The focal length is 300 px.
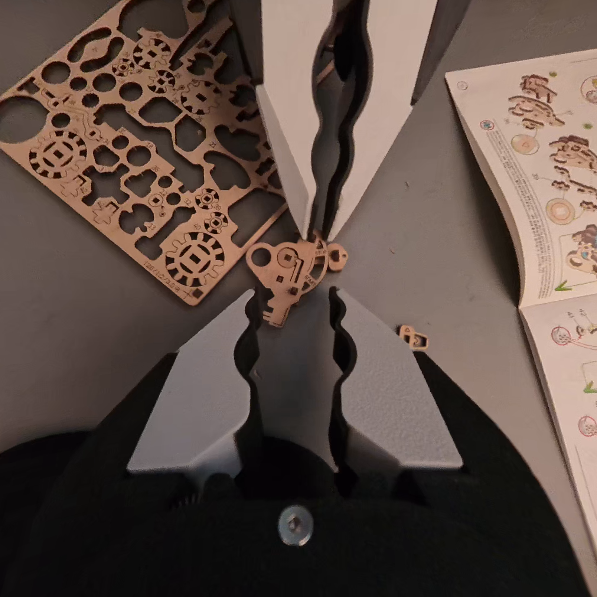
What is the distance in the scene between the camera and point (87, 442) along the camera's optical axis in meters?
0.07

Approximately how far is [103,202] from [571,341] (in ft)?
0.87

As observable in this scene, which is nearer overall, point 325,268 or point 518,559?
point 518,559

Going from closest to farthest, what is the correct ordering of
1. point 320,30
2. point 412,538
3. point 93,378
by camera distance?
point 412,538, point 320,30, point 93,378

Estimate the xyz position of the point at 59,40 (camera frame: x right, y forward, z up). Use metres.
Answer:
(-0.147, 0.196, 0.158)

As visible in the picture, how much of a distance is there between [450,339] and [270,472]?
11.4 centimetres

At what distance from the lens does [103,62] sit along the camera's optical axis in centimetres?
19.3

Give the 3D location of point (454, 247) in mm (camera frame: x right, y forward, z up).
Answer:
(88, 171, 28)

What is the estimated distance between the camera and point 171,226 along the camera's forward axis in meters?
0.17

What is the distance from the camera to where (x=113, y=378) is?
0.15 meters

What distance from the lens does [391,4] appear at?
0.11 metres

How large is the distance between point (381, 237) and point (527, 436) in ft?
0.42

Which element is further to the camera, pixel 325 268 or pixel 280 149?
pixel 325 268

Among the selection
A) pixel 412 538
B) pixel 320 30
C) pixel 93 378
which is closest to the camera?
pixel 412 538

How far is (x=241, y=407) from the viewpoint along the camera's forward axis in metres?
0.07

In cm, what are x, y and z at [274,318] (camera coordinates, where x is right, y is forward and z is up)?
(-1.3, 15.7, -1.1)

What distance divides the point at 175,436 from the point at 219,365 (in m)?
0.02

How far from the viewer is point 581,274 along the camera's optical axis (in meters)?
0.16

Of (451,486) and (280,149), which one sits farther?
(280,149)

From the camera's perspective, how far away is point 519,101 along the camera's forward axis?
186mm

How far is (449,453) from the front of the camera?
0.06 meters

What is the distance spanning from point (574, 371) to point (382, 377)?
140 mm
